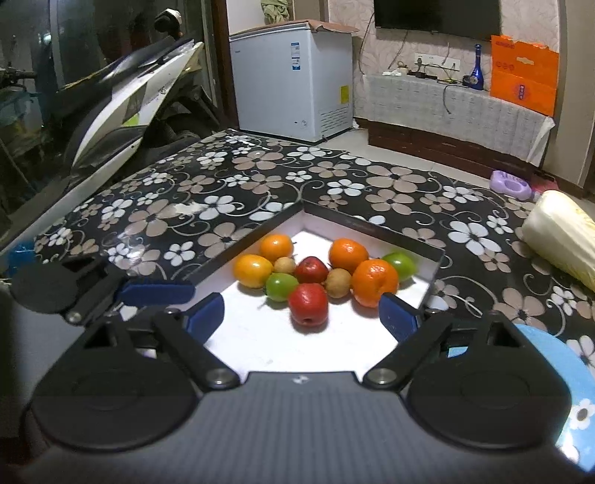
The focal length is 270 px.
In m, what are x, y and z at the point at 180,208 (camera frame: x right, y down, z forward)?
(-0.194, -0.033, 0.410)

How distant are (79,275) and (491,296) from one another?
349 mm

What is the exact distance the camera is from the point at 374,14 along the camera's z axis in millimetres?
1558

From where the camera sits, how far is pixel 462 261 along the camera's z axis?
0.278m

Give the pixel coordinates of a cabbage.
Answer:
(562,238)

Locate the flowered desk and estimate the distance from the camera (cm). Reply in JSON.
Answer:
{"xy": [186, 194], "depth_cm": 44.7}

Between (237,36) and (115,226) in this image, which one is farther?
(237,36)

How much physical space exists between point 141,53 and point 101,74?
192mm

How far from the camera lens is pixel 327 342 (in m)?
0.213

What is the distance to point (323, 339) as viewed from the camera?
0.217 metres

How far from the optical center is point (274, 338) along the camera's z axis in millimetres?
220

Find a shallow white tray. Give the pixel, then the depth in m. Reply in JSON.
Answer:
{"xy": [279, 345], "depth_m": 0.214}

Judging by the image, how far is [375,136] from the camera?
71.19 inches

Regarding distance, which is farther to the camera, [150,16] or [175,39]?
[150,16]

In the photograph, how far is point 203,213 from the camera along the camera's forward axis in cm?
39.5

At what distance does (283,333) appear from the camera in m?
0.224

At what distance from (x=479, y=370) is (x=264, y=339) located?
0.196 metres

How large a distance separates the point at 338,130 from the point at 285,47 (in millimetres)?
761

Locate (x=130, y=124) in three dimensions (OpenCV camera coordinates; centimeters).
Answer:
(-68.9, -42.0, 89.9)

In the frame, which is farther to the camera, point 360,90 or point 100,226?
point 360,90
